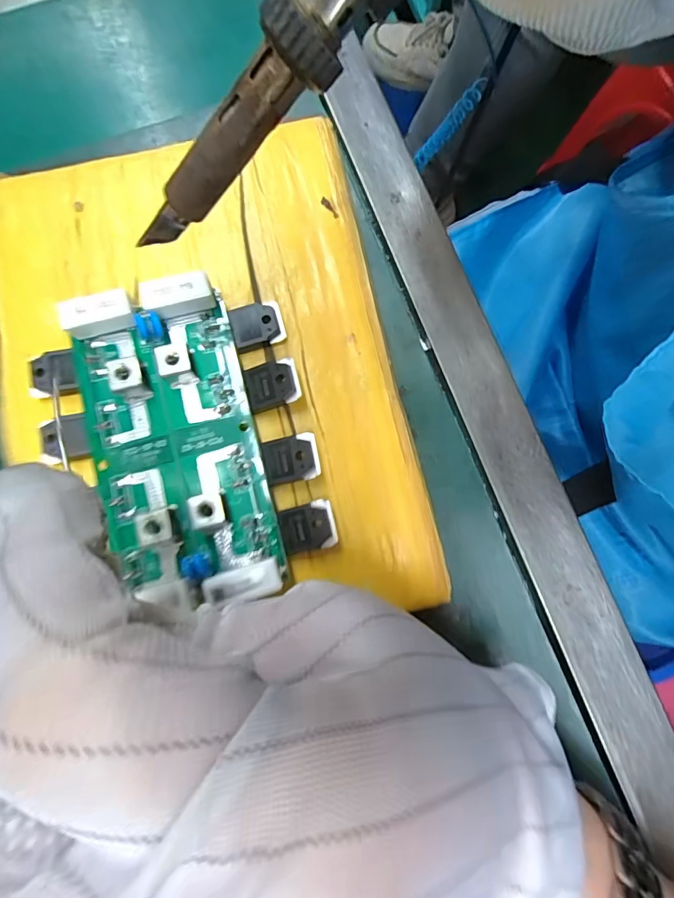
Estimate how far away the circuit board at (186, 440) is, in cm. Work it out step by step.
Edge pixels: (139, 284), (213, 603)
Physical size ≈ 10.7 cm
Size in pixels = sqrt((213 - 139)^2 + (603 - 284)^2) = 327 px
Focal length ≈ 460 px
Depth = focal length * physical size / size in pixels = 460 * 10.7 / 327 = 15.1 cm
